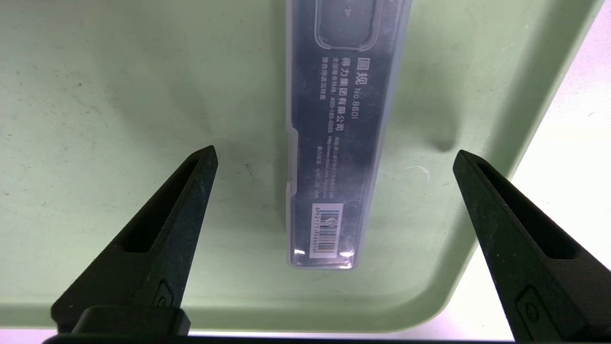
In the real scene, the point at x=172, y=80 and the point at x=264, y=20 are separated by 1.6 inches, point to point.
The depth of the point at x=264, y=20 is 4.1 inches.
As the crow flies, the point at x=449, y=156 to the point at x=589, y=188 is 3.0 inches.
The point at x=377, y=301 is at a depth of 7.7 inches.
